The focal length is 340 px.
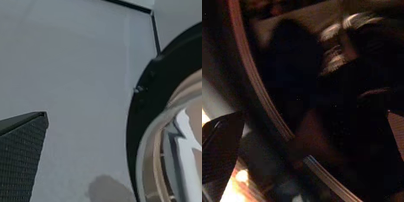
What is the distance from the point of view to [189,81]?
417 mm

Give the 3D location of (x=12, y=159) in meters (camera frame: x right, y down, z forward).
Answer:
(-0.023, 0.016, 0.095)

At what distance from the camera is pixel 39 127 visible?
4.33 inches

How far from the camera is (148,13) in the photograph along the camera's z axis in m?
1.753

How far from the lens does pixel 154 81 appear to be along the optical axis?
48.1cm

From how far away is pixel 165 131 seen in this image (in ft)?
1.367

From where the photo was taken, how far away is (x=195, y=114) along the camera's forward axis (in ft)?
1.266

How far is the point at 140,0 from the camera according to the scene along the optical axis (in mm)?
1745

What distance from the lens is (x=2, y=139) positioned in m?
0.090

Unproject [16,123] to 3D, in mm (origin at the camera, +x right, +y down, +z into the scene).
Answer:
(-23, 6, 99)

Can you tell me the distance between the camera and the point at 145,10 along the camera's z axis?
175.2 centimetres

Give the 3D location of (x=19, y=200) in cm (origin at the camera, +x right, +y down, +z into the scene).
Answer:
(-2.2, 2.8, 9.9)
